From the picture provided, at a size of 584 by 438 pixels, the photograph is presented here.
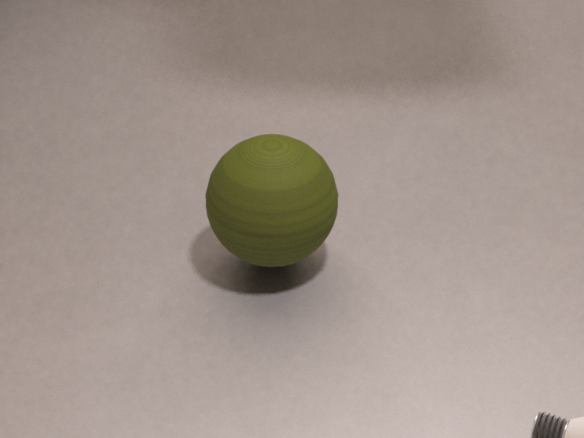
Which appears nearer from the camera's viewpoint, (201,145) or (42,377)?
(42,377)

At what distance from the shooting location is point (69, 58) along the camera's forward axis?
2.457ft

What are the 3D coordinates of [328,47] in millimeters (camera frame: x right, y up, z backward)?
(20, 94, -761)

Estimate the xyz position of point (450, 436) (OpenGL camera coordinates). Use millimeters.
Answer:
(59, -81, -515)

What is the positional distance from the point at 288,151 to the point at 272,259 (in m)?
0.046

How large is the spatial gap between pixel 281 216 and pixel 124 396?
0.318 ft

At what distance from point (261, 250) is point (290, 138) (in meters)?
0.050

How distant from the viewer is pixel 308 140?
26.89 inches

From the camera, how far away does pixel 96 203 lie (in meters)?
0.638

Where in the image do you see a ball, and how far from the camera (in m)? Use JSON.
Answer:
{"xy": [271, 200], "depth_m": 0.562}

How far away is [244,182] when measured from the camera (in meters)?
0.565

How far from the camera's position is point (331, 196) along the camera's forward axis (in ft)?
1.893

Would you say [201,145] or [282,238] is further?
[201,145]

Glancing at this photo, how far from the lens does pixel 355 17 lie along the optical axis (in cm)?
79.1

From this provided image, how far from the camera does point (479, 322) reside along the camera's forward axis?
1.869 ft

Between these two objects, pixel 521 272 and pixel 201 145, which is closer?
pixel 521 272

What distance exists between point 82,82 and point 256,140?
182 millimetres

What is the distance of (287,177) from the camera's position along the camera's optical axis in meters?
0.565
